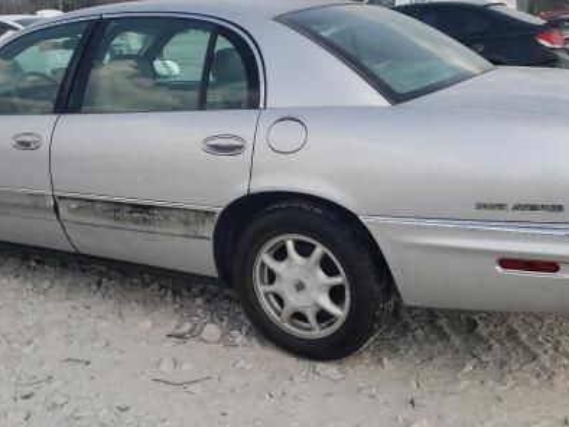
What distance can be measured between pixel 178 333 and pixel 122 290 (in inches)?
24.6

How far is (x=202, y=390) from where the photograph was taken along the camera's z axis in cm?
278

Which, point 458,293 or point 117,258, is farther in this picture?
point 117,258

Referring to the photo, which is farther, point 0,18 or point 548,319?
point 0,18

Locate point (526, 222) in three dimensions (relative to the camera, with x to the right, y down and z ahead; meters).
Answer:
(0.81, 0.03, 2.37)

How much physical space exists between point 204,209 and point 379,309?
0.83 m

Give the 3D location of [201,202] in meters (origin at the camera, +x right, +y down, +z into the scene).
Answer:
(-0.35, -0.05, 2.92)

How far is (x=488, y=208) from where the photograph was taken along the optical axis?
2.40 meters

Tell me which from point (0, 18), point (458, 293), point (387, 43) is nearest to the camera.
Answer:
point (458, 293)

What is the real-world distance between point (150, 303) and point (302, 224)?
47.5 inches

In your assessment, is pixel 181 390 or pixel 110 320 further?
pixel 110 320

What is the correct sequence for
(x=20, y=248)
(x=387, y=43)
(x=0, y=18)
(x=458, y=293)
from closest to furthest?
(x=458, y=293) → (x=387, y=43) → (x=20, y=248) → (x=0, y=18)

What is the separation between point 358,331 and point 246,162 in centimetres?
80

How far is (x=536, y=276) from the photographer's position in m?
2.40

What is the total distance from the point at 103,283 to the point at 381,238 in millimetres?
1846

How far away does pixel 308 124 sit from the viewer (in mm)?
2665

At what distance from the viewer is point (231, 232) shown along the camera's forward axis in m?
2.98

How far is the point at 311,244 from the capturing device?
2793mm

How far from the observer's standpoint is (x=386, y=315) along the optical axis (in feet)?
9.11

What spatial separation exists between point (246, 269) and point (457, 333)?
0.99 meters

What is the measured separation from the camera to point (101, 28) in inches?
132

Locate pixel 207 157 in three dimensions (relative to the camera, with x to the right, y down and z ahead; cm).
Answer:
(-32, -23, 286)

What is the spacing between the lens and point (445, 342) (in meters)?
3.07
